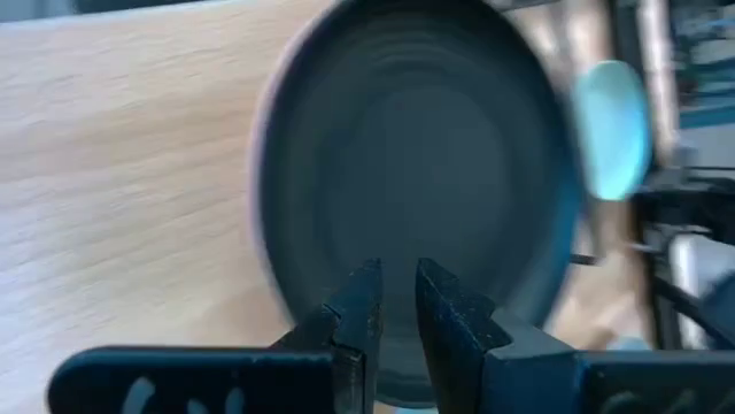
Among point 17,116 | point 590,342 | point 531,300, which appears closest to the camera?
point 17,116

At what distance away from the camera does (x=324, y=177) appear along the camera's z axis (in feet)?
0.572

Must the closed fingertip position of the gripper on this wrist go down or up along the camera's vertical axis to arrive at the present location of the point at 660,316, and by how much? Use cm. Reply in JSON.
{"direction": "down", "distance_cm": 17.7}

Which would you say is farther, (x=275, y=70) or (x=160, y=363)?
(x=275, y=70)

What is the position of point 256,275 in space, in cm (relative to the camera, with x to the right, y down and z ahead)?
(-5.0, 2.9, 16.3)

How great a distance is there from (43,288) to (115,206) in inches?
1.38

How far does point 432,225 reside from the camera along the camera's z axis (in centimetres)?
19.8

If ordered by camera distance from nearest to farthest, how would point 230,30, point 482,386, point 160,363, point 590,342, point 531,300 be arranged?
1. point 160,363
2. point 482,386
3. point 230,30
4. point 531,300
5. point 590,342

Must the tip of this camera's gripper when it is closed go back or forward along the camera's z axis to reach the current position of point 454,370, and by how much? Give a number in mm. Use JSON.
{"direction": "back", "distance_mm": 35}

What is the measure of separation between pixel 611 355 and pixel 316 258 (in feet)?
0.465

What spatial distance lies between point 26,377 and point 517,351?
0.524 feet

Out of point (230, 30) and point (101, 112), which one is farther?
point (230, 30)

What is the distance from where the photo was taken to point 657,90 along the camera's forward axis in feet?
2.095

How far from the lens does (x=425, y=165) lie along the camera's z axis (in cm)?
19.7

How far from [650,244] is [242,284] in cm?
71.9

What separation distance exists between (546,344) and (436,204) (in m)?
0.141

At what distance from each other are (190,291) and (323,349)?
0.374 ft

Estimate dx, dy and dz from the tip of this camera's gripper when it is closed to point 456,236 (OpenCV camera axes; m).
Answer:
(0.037, -0.005, 0.094)

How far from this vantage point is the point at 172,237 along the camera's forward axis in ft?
0.479

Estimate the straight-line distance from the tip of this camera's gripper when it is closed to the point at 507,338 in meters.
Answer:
0.049

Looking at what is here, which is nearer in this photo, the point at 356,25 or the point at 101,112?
the point at 101,112

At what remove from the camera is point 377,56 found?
0.180 metres

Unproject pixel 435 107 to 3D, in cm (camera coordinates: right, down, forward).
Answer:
(3.5, -5.5, 19.8)

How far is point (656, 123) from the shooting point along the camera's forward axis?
641mm

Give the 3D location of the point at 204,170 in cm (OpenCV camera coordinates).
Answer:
(-6.7, -1.6, 15.1)

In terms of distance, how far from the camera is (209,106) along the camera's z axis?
0.150 metres

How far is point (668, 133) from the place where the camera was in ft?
2.197
